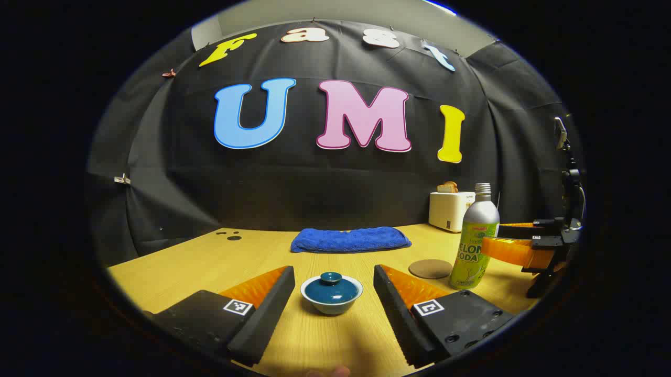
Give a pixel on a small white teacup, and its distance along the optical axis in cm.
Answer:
[331, 301], 13.9 cm

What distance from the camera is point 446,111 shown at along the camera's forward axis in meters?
0.510

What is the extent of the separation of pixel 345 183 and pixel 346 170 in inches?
1.91

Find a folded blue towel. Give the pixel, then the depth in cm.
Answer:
(350, 240), 41.1 cm

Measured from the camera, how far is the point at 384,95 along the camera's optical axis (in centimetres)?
51.2

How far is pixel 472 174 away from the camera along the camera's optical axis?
1.808 feet

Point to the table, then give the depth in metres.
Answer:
[209, 267], 0.243 metres

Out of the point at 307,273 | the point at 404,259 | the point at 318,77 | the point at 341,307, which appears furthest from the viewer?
the point at 318,77

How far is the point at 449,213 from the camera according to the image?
49.0 centimetres

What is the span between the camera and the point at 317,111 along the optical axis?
1.690ft

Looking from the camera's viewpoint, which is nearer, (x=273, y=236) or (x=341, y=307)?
(x=341, y=307)

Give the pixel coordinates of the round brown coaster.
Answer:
[430,268]

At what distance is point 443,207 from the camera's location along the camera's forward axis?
51.8 centimetres

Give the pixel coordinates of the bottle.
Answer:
[474, 241]

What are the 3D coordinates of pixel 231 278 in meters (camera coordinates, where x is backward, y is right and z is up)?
(-0.220, -0.181, -0.168)

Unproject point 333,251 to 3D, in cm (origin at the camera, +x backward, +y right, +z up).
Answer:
(-38.5, -0.3, -15.6)

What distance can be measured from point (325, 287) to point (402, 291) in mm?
99

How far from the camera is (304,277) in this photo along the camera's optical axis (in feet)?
0.844

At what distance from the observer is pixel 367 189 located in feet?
1.886

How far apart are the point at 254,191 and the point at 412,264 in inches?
21.53

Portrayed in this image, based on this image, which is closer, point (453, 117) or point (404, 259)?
point (404, 259)

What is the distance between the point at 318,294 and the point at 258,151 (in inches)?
21.03
